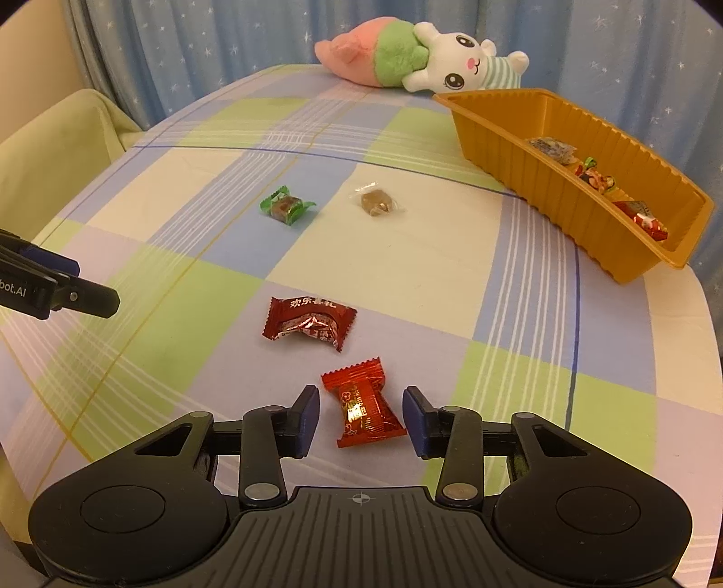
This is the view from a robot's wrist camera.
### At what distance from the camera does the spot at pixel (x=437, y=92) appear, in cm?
43.2

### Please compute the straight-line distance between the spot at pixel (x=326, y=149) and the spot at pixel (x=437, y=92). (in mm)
235

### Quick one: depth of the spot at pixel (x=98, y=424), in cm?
17.0

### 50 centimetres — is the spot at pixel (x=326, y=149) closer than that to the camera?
yes

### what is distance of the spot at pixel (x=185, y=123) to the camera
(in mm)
452

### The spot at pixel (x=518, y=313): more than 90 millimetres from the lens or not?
yes

